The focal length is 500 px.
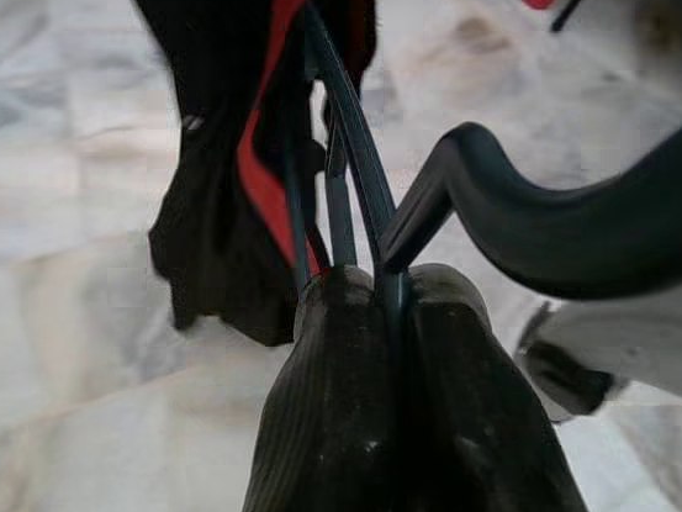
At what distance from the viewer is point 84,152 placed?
865 mm

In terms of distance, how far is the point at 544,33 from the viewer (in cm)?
104.9

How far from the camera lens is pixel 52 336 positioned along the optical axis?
2.547 feet

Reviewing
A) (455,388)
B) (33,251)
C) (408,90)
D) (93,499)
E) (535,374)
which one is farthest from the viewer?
(408,90)

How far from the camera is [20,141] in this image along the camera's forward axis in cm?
86.3

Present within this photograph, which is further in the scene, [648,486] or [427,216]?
[648,486]

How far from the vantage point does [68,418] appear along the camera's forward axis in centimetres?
73.1

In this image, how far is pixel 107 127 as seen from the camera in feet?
2.888

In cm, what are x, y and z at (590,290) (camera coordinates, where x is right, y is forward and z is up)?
(3.1, 6.1, -0.4)

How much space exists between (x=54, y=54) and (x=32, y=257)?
0.387 m

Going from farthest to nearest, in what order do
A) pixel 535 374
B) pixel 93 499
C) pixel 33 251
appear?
1. pixel 33 251
2. pixel 93 499
3. pixel 535 374

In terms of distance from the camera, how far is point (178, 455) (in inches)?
28.37

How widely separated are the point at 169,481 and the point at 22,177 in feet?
1.831

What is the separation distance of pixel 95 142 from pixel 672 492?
1095mm

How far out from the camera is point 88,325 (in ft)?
2.569

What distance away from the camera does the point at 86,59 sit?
0.917 metres

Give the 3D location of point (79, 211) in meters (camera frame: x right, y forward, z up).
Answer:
(-0.437, 0.837, 0.074)

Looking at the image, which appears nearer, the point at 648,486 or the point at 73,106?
the point at 648,486

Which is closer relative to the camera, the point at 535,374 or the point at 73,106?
the point at 535,374

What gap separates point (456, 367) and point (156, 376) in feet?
2.528

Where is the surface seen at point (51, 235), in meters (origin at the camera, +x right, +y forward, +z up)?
(-0.477, 0.824, 0.034)

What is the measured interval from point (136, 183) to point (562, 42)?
90.7 cm

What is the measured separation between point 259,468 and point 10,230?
3.060 ft
